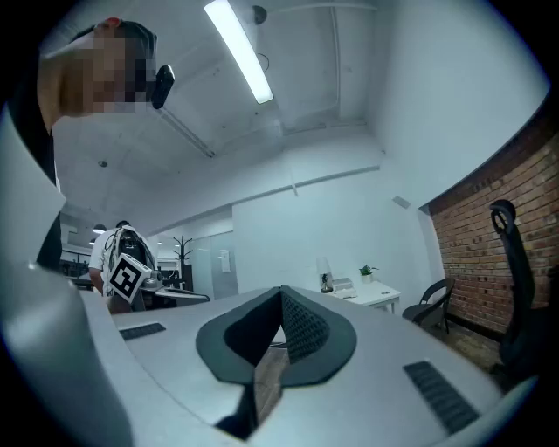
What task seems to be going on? No clear task; the gripper isn't holding anything
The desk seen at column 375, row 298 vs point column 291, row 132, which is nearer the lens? The desk seen at column 375, row 298
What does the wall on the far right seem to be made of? Reddish-brown brick
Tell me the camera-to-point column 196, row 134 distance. Around 6.4 ft
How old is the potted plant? The plant's age can't be told from this photo.
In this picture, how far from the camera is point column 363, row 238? Around 4.7 ft
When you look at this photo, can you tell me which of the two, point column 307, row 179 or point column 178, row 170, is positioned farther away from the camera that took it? Point column 178, row 170
